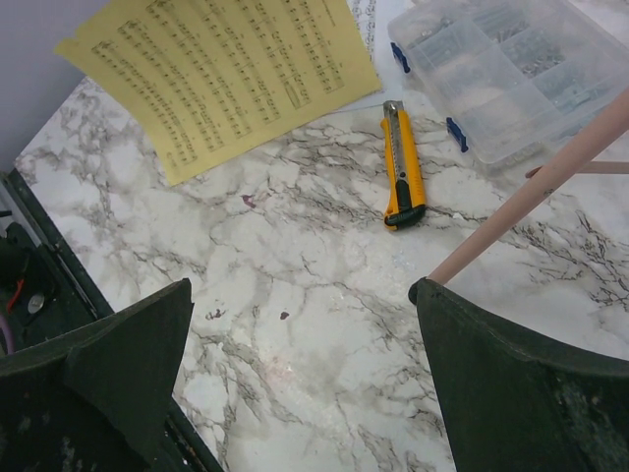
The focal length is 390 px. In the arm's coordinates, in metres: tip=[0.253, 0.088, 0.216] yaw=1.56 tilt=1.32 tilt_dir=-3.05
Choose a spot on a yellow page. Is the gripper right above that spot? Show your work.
Yellow page: at (217, 76)
Where the gripper would land: (402, 357)
Gap right in the image ≈ -0.168 m
Gap up in the image ≈ 0.315 m
Image right, in the arm's axes = (cos(yaw), sin(yaw)) = (cos(1.56), sin(1.56)) = (0.011, 1.000)
Image up, in the arm's axes = (-sin(yaw), cos(yaw)) = (-1.000, 0.011)
Move = gap right * image right + gap up * image up = -0.168 * (0.011, 1.000) + 0.315 * (-1.000, 0.011) = (-0.317, -0.165) m
Goal = tip + move = (0.253, 0.088) + (-0.317, -0.165) = (-0.064, -0.077) m
Length of the move = sqrt((-0.317)^2 + (-0.165)^2) = 0.357 m
Lined up (within 0.02 m)? 0.357 >= 0.02, so no
